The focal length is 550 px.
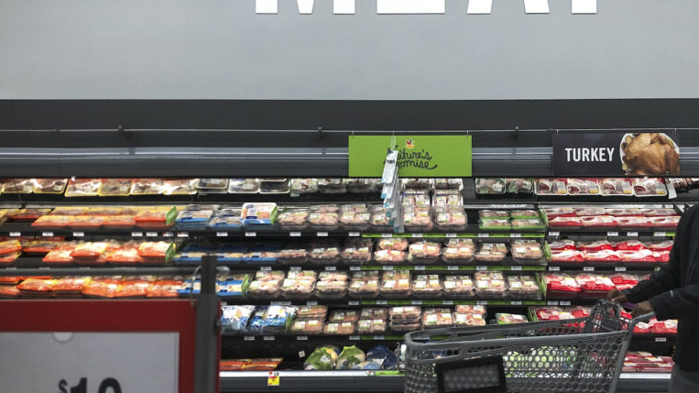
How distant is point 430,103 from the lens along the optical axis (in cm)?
436

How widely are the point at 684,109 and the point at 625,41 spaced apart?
0.73 meters

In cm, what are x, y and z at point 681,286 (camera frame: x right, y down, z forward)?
(141, 38, 226)

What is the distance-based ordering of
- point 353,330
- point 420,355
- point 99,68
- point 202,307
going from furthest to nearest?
1. point 99,68
2. point 353,330
3. point 420,355
4. point 202,307

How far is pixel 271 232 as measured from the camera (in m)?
4.08

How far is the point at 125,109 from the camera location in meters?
4.57

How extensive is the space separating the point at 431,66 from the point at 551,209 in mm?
1522

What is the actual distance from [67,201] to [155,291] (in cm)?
112

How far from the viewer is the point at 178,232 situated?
13.9ft

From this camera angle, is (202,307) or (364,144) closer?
(202,307)

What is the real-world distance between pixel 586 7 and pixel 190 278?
12.6 ft

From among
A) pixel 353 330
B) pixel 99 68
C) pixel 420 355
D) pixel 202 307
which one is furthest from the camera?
pixel 99 68

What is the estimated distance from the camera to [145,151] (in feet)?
14.3

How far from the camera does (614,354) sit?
187 cm

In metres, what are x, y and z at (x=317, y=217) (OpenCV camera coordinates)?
(-0.23, 0.15, 4.13)

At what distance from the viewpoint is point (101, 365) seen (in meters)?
1.67

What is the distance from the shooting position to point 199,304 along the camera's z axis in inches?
63.7

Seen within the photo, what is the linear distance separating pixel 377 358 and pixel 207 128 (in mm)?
2239

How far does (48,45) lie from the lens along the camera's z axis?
15.7ft

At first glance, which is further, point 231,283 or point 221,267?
point 231,283

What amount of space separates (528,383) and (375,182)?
8.29ft

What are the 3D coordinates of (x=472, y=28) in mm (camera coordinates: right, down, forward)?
(1022, -1394, 4468)
